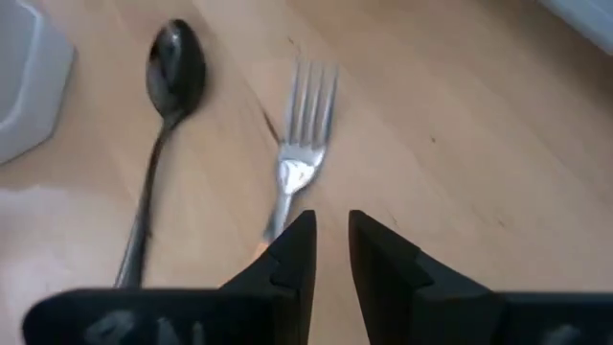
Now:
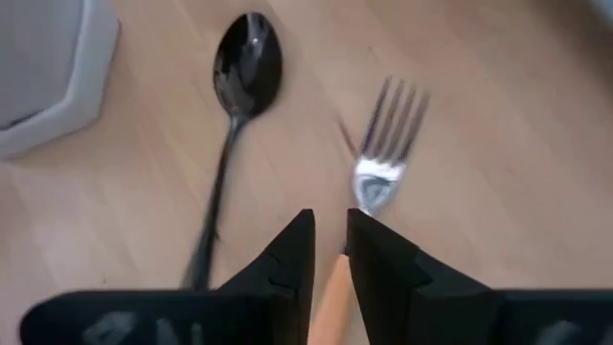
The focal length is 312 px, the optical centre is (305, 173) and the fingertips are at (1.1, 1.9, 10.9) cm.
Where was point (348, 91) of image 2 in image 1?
[270, 82]
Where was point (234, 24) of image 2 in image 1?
[160, 33]
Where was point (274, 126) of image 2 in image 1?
[205, 123]
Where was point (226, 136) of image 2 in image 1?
[159, 138]
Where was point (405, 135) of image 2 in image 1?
[324, 116]
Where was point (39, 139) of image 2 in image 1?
out of view
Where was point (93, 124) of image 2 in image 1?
[47, 140]
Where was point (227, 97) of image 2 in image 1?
[158, 100]
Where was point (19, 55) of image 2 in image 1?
out of view
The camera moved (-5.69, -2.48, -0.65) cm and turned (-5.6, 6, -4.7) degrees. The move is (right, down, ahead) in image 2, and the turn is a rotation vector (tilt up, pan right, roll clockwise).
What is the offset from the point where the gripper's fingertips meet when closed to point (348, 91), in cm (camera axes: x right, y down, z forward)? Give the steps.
Match in image 1: (270, 82)
Lens distortion: small
Without the rotation = (270, 82) rotated by (5.6, -6, 4.7) degrees = (244, 42)
Parallax in x = 244 - 348 = -104 px
Pixels from centre = 244 - 305 = -61 px
Depth = (focal length * move right - pixels from centre * move ahead) / parallax = (312 * (-5.69) - (-61) * (-0.65)) / (-104) = (-1775.28 - 39.65) / (-104) = -1814.93 / (-104) = 17.5 cm
Right of the camera = (x - centre x) * depth / focal length = (348 - 305) * 17.5 / 312 = 2.4 cm
Down from the camera = (y - centre y) * depth / focal length = (91 - 173) * 17.5 / 312 = -4.6 cm
Offset = (right, down, depth) - fingertips = (2.4, -4.6, 17.5) - (1.1, 1.9, 10.9) = (1.3, -6.5, 6.6) cm
If I closed now, would that point be between the fingertips? no
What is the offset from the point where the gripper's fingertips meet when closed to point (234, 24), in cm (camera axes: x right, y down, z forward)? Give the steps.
Match in image 1: (160, 33)
Lens distortion: small
Without the rotation = (160, 33) rotated by (5.6, -6, 4.7) degrees = (124, -29)
Parallax in x = 124 - 234 = -110 px
Pixels from centre = 124 - 305 = -181 px
Depth = (focal length * move right - pixels from centre * move ahead) / parallax = (312 * (-5.69) - (-181) * (-0.65)) / (-110) = (-1775.28 - 117.65) / (-110) = -1892.93 / (-110) = 17.2 cm
Right of the camera = (x - centre x) * depth / focal length = (234 - 305) * 17.2 / 312 = -3.9 cm
Down from the camera = (y - centre y) * depth / focal length = (24 - 173) * 17.2 / 312 = -8.2 cm
Offset = (right, down, depth) - fingertips = (-3.9, -8.2, 17.2) - (1.1, 1.9, 10.9) = (-5.0, -10.1, 6.3) cm
If I closed now, would that point be between the fingertips? no
